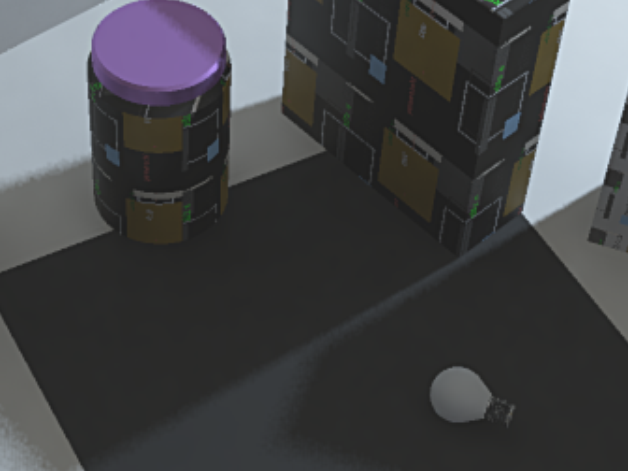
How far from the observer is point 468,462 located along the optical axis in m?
0.98

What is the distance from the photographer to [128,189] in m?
1.03

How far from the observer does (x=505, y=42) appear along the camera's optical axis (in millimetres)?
940

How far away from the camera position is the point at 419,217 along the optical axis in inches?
42.75

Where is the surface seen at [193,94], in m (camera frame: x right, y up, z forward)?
(-0.068, 0.080, 0.977)

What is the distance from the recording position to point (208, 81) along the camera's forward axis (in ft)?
3.21

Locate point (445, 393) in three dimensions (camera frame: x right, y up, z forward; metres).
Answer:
(0.074, -0.089, 0.978)

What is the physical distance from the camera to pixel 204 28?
3.276 ft

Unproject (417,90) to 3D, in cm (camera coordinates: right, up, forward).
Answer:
(6.1, 8.5, 101.6)

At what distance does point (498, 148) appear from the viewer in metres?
1.02

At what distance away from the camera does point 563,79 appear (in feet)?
3.89

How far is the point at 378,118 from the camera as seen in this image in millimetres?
1063
